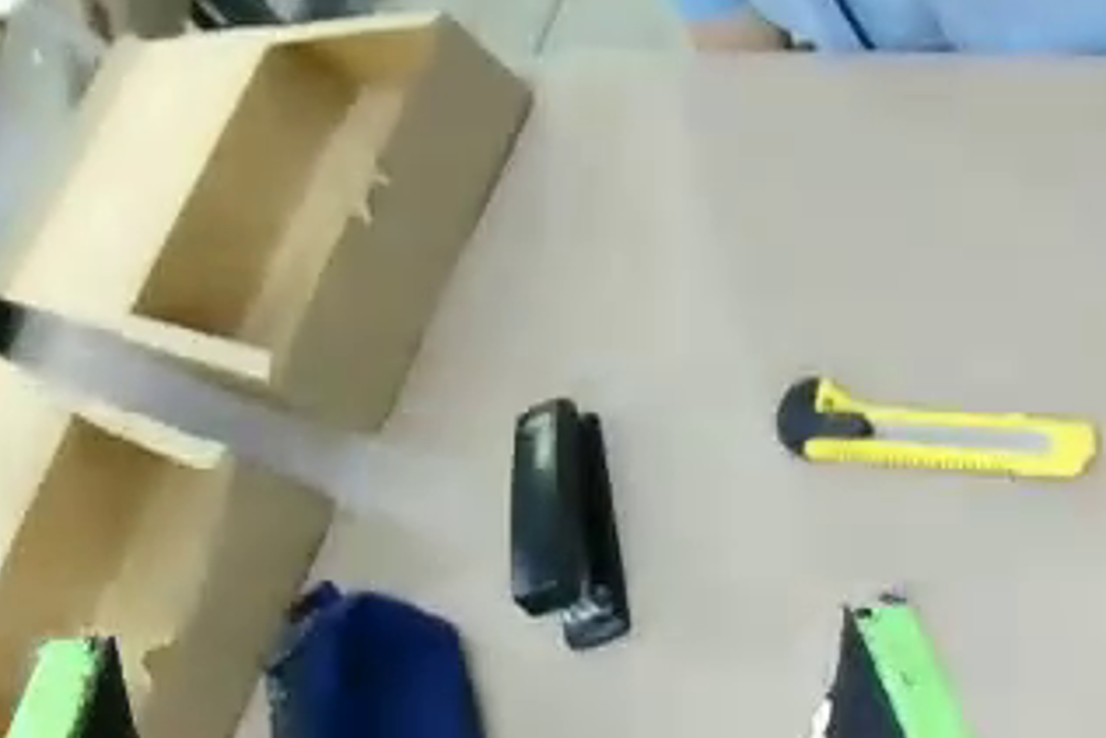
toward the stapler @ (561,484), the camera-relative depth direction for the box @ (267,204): closer
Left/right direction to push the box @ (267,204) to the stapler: right.
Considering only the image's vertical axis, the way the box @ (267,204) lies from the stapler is up.
